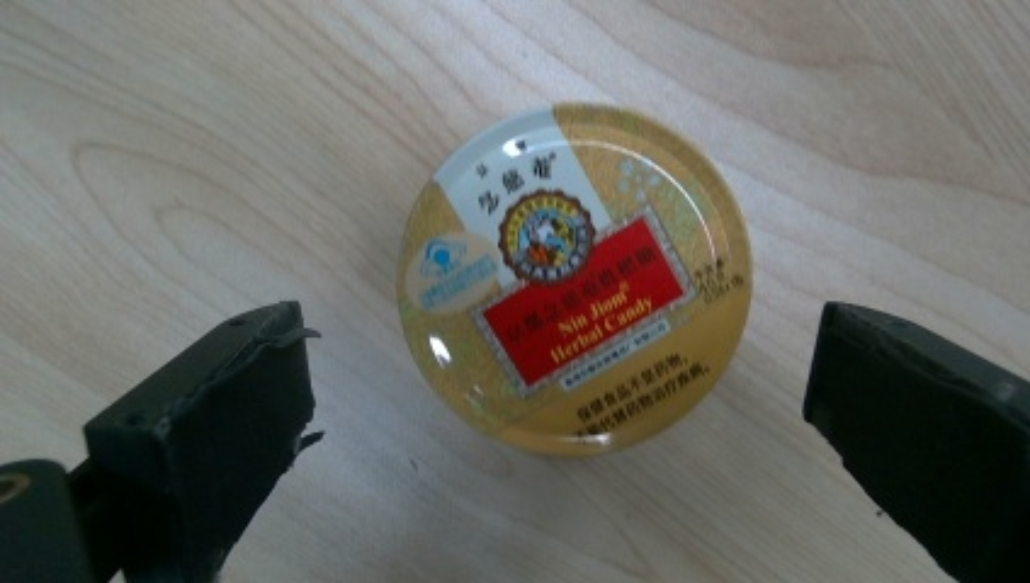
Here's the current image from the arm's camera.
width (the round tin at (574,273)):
6.8 cm.
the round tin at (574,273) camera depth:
10.2 cm.
